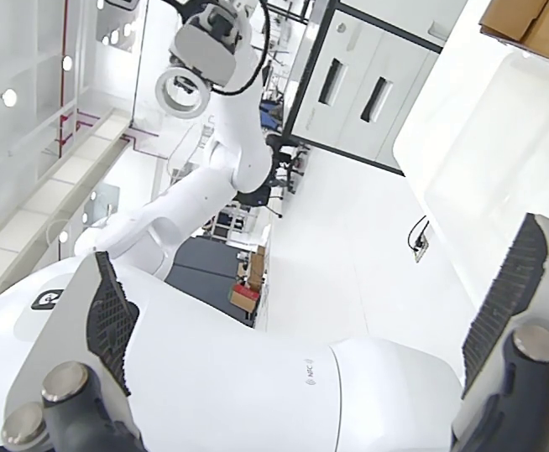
How far does the camera sit from the surface at [183, 332]?
A) 686 mm
B) 482 mm
C) 975 mm
D) 1388 mm
B)

How far does the camera sit from the surface at [337, 34]?
A) 1039 mm
B) 1573 mm
A)

How far does the camera sit from the surface at [467, 79]?
A) 659 mm
B) 1414 mm
C) 6502 mm
D) 3032 mm
A)

How far does the camera sit from the surface at [85, 98]?
A) 7300 mm
B) 24513 mm
C) 3984 mm
D) 13377 mm
A)

How far does the camera sit from the surface at [283, 229]?
A) 24369 mm
B) 5391 mm
C) 11462 mm
D) 2536 mm
B)

How far does the camera sit from the surface at [279, 410]?
A) 982 mm
B) 448 mm
B)

